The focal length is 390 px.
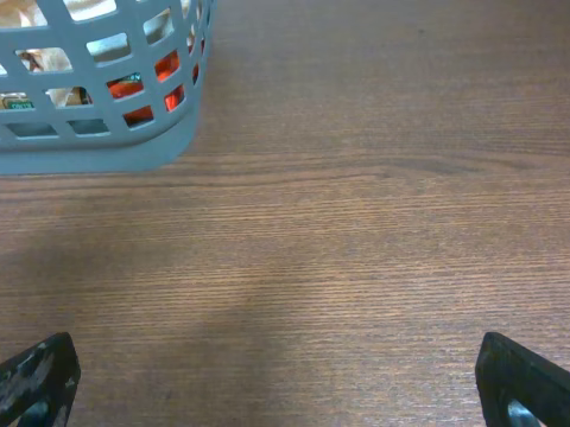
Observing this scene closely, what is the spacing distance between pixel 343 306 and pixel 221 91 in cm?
20.4

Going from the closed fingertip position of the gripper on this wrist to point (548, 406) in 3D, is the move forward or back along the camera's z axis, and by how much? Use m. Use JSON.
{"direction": "back", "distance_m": 0.029}

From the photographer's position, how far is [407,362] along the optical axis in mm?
190

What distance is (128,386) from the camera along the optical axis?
0.19 m

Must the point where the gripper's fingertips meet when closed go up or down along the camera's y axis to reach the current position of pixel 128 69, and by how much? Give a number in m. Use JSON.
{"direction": "up", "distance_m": 0.109}

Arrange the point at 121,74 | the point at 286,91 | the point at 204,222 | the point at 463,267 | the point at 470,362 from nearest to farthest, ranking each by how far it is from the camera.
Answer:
the point at 470,362
the point at 121,74
the point at 463,267
the point at 204,222
the point at 286,91

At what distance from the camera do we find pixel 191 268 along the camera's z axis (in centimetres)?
22.4

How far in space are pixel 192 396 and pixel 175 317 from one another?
4.2 cm

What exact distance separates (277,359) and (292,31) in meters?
0.30

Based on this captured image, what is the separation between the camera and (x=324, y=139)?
28.0 centimetres

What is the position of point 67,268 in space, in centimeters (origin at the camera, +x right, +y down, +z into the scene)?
(-13.0, 3.3, 22.6)

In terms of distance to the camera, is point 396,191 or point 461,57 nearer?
point 396,191

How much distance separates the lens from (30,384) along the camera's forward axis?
7.0 cm

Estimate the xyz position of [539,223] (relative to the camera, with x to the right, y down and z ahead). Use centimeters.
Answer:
(15.4, 0.6, 23.3)

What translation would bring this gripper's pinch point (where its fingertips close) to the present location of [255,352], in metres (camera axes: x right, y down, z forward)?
(-0.013, 0.036, 0.100)

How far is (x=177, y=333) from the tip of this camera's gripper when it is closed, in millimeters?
124

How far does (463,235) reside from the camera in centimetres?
23.0

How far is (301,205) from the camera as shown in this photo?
0.25 meters

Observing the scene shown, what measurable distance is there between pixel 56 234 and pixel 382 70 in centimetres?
27.8

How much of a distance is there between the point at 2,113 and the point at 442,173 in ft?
0.89

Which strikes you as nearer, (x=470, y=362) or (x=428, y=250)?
(x=470, y=362)

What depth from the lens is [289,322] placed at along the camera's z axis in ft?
0.67

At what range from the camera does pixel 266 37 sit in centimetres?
36.2

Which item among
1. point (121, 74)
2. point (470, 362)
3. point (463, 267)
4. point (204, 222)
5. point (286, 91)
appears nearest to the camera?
point (470, 362)

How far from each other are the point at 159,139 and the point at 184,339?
12.9 centimetres

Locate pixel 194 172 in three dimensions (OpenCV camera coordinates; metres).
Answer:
(-0.063, -0.028, 0.267)

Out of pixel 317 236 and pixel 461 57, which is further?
pixel 461 57
